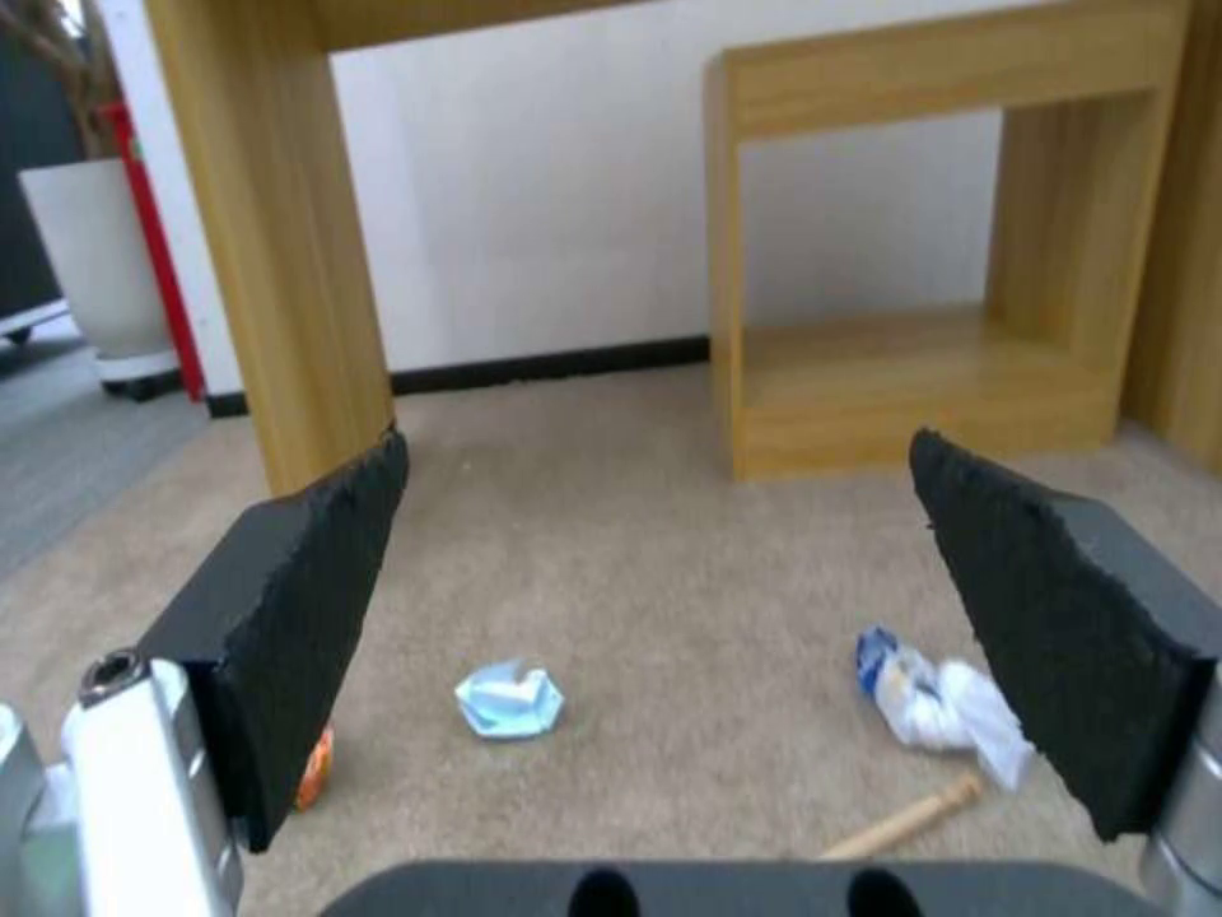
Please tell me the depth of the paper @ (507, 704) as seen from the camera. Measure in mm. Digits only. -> 667
